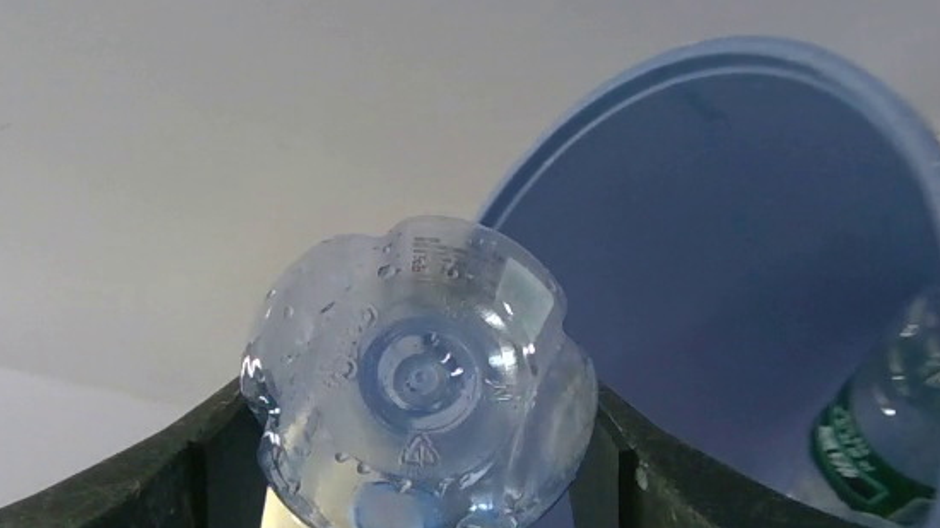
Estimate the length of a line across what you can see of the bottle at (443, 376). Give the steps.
True span ≈ 5.7 cm
Edge pixels: (267, 479), (564, 307)
Span in the image = √((564 − 267)² + (479 − 307)²) = 343 px
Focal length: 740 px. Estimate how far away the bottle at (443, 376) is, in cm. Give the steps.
Distance = focal length × true span / span in the image = 740 × 5.7 / 343 = 12.3 cm
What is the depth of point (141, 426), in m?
1.02
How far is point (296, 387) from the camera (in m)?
0.12
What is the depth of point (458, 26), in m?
0.42
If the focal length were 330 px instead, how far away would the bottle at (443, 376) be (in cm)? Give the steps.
Distance = focal length × true span / span in the image = 330 × 5.7 / 343 = 5.5 cm
